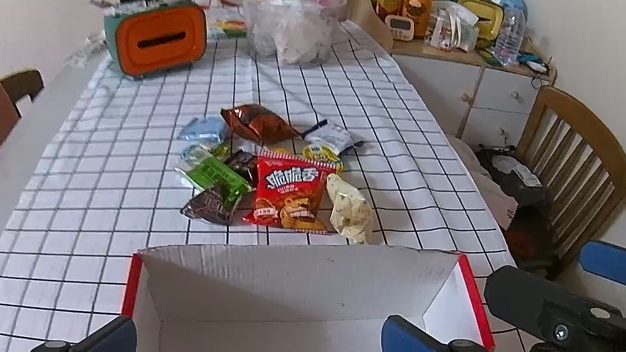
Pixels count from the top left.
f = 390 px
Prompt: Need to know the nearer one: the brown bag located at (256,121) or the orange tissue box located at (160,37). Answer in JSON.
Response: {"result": "brown bag"}

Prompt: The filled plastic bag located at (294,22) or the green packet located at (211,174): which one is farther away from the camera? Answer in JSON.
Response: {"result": "filled plastic bag"}

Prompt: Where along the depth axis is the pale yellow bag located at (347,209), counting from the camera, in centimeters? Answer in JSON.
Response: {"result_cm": 42.4}

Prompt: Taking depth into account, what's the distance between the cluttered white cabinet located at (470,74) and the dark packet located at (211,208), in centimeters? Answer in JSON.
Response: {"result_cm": 86.4}

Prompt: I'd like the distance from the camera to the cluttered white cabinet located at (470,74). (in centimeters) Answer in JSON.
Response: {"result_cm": 88.3}

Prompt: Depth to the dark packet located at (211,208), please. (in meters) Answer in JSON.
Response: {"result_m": 0.444}

